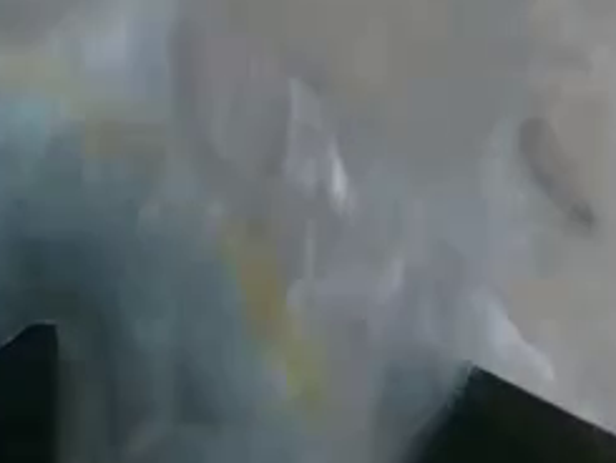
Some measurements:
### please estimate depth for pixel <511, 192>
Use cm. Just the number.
18.3

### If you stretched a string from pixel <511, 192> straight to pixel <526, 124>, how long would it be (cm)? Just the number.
1.5

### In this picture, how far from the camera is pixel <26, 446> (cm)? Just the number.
8.2

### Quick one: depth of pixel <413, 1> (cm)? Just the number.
17.8

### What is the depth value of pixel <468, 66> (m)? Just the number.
0.181

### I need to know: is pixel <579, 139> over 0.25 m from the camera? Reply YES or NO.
NO

